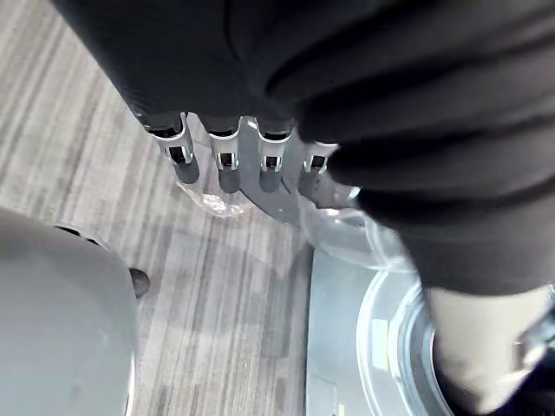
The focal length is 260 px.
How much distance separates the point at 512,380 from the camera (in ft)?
0.775

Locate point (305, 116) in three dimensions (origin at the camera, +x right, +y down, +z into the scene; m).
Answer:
(0.006, -0.030, 0.077)

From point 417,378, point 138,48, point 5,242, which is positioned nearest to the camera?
point 138,48

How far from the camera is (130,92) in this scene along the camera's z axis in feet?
0.269

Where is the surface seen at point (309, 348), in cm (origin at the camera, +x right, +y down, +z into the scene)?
(6.8, 37.0, 73.6)

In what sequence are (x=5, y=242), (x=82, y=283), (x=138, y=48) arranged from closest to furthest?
(x=138, y=48) < (x=5, y=242) < (x=82, y=283)

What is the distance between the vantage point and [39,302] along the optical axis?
122mm

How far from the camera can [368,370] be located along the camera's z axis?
54.9 centimetres

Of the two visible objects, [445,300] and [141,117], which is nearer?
[141,117]

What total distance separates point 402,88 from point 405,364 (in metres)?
0.573

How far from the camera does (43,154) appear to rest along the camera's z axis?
1.657ft

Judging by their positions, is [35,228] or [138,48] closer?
[138,48]

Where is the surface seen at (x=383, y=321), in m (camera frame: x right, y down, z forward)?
(0.206, 0.217, 0.547)

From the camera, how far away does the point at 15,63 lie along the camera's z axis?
0.499 meters

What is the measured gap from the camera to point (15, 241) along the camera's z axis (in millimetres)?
126

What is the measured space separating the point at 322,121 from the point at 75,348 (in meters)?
0.162

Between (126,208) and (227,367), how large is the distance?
436 millimetres

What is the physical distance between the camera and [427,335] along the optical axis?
485 millimetres

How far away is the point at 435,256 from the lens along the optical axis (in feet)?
0.337

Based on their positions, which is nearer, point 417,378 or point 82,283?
point 82,283

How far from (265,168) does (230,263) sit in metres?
0.513

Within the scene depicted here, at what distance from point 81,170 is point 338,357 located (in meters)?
0.699

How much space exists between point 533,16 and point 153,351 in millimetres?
691
